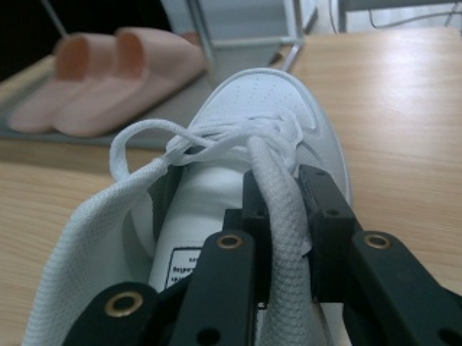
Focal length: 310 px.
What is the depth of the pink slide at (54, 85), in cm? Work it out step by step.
Physical span: about 18.4 cm
Edge pixels: (11, 128), (107, 34)
Span in pixels = sqrt((107 - 11)^2 + (128 - 34)^2) = 134 px
Distance = focal length * physical span / span in pixels = 310 * 18.4 / 134 = 42.6 cm
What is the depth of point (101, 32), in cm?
143.1
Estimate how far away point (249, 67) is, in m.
0.440
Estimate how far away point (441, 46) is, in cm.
38.4
